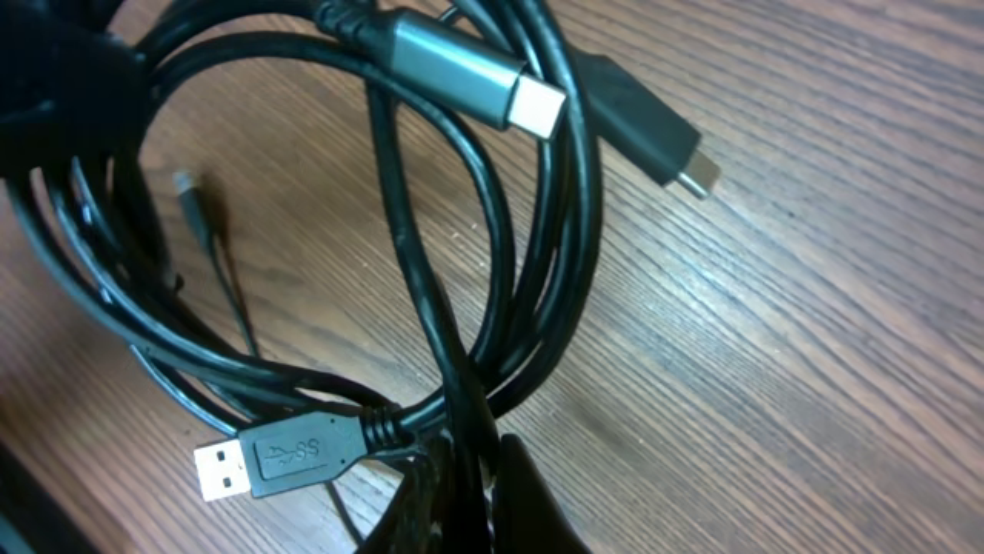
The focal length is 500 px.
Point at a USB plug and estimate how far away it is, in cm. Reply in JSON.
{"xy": [288, 454], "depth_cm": 11.0}
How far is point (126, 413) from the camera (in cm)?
29.2
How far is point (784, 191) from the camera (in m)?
0.222
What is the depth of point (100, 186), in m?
0.102
